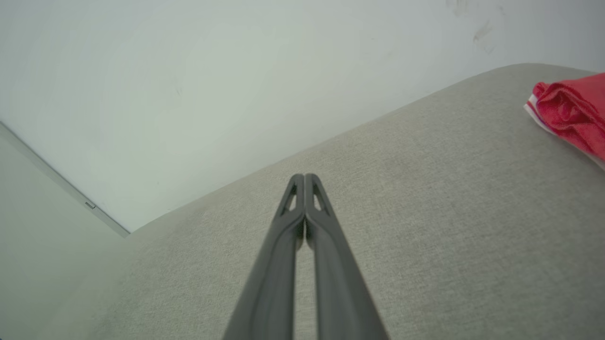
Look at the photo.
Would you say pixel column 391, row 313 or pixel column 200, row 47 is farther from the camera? pixel column 200, row 47
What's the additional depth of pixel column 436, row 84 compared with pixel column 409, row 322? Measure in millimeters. 415 millimetres
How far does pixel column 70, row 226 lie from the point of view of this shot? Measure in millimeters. 842 millimetres
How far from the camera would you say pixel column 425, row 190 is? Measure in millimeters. 248 millimetres
